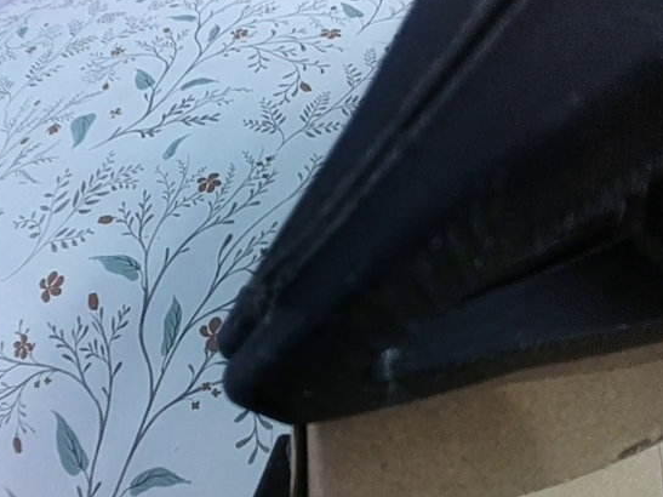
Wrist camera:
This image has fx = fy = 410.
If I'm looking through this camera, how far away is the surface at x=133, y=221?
The distance from the camera to the surface at x=133, y=221 is 20.6 cm.

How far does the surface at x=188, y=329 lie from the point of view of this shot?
Relative to the camera, the surface at x=188, y=329 sits at a depth of 17.9 cm.

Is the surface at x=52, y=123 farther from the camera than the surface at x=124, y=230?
yes

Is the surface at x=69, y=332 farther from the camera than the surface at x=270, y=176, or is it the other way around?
Of the pair the surface at x=69, y=332 and the surface at x=270, y=176, the one farther out is the surface at x=270, y=176.

